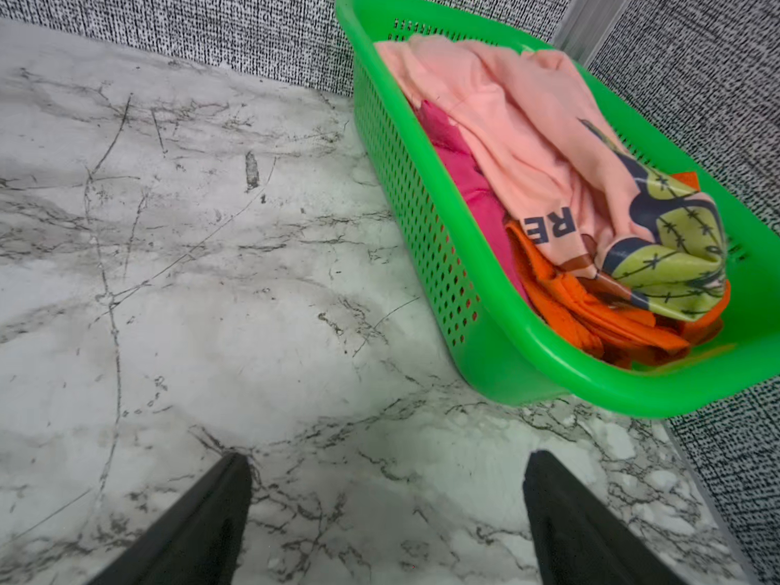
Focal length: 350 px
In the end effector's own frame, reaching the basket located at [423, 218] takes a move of 1.8 cm to the right, 2.2 cm up and 15.0 cm forward.
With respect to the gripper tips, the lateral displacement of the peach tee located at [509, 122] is 7.0 cm to the right.
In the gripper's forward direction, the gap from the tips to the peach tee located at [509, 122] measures 16.7 cm.
